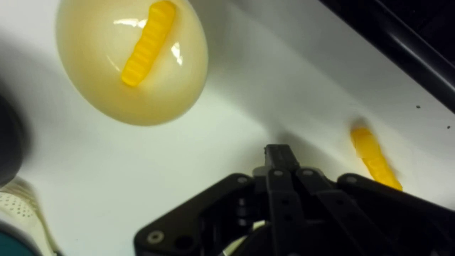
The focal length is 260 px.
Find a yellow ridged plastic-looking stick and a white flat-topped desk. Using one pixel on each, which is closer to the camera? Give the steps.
Yellow ridged plastic-looking stick: pixel (149, 42), depth ≈ 14.9 cm
White flat-topped desk: pixel (160, 170), depth ≈ 21.1 cm
Depths: 14.9 < 21.1
Closer: yellow ridged plastic-looking stick
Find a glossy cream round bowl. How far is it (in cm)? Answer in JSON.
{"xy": [170, 103], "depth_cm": 15.4}
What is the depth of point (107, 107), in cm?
15.1
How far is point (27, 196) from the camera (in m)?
0.248
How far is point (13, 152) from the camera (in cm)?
20.0
